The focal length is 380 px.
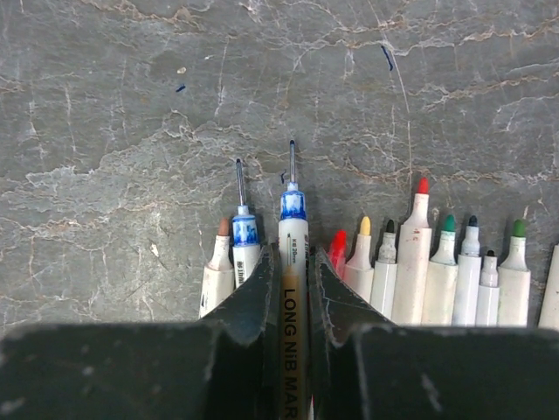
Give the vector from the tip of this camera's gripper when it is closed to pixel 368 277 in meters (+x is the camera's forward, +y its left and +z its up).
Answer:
(0.002, -0.029, -0.010)

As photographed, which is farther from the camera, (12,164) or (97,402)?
(12,164)

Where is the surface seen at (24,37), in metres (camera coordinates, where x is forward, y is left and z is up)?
(0.159, 0.103, 0.070)

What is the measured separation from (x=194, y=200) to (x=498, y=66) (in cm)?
13.9

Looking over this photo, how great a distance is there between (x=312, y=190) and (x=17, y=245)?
0.409 ft

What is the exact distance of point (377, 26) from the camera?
154mm

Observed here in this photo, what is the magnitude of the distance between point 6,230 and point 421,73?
0.18 meters

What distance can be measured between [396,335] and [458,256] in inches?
5.34

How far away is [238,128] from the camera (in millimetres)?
157

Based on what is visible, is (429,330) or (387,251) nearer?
(429,330)

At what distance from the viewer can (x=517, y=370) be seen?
1.21 inches

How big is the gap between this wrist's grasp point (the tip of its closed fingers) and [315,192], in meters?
0.03

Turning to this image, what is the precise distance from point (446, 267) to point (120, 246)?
13.4 cm

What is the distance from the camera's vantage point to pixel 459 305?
0.15 meters

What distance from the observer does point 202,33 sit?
156 mm

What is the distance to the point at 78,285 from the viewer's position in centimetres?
16.2

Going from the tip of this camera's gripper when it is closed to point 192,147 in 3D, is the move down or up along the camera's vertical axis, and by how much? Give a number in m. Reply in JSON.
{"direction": "up", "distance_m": 0.043}

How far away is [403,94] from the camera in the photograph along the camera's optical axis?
6.08 inches

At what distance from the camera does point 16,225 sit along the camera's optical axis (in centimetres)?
16.2

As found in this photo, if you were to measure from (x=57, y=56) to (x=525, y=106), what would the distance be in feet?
0.64

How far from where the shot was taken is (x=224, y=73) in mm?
157

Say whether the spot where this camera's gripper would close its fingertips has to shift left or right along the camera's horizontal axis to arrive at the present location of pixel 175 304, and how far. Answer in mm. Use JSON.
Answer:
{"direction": "left", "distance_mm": 51}

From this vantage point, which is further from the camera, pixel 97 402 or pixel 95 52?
pixel 95 52

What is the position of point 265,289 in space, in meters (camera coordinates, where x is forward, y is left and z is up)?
(0.098, 0.003, -0.020)

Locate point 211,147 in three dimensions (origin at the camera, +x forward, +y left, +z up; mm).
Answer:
(158, 28, 26)
